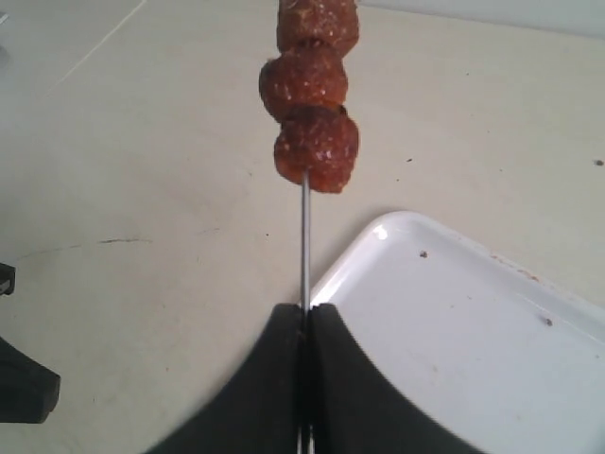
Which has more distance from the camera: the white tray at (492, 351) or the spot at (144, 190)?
The spot at (144, 190).
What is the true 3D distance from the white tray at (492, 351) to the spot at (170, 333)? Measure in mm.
231 millimeters.
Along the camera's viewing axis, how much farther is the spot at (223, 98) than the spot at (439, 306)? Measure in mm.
218 millimeters.
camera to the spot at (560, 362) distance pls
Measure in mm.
249 millimeters.
